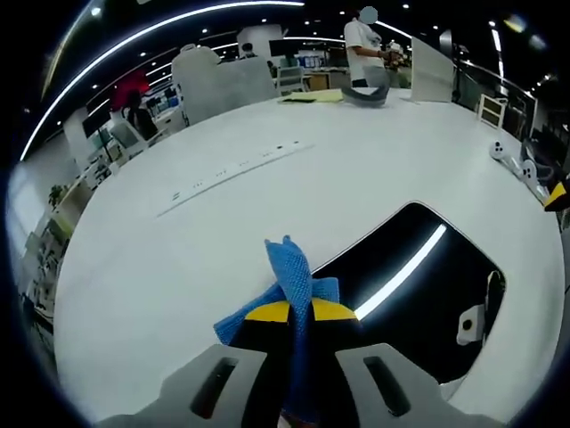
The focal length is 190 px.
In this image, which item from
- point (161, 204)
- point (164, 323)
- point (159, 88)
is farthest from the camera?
point (159, 88)

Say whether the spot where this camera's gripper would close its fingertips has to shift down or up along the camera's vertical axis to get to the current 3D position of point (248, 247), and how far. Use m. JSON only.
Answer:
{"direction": "up", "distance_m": 0.022}

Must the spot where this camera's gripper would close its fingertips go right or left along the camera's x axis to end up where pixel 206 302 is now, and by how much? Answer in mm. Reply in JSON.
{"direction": "left", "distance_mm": 75}

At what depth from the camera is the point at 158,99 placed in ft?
11.59

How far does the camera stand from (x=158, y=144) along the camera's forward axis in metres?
0.60

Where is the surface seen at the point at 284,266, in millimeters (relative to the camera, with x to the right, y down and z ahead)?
(-7, 31, 121)

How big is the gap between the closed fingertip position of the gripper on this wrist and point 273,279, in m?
0.03

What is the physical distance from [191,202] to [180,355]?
204 mm

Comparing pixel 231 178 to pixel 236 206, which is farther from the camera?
pixel 231 178

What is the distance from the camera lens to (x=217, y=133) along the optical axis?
1.561 ft

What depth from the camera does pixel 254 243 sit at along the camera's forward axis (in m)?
0.18

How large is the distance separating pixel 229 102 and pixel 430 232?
3.026 feet

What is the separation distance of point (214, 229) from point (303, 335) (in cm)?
15.7

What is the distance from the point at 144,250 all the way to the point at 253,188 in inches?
6.91

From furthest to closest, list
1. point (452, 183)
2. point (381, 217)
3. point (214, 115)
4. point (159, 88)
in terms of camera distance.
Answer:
1. point (159, 88)
2. point (214, 115)
3. point (452, 183)
4. point (381, 217)

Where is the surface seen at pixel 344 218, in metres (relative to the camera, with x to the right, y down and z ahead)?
(0.050, 0.001, 0.188)

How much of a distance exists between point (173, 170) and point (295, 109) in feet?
1.39

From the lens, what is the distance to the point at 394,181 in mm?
222

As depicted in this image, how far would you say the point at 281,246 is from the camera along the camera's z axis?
0.431 feet

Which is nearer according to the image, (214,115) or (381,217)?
(381,217)

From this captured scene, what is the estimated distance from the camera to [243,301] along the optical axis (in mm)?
138

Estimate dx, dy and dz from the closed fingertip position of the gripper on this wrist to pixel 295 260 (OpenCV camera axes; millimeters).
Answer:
(3, -22, -1)

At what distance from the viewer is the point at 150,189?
1.007 ft

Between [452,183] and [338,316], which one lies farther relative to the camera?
[452,183]

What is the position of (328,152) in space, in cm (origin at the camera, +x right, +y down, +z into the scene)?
(5.5, -10.9, 29.5)

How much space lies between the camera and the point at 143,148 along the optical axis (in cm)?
128.1

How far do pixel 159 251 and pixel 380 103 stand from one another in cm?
70.9
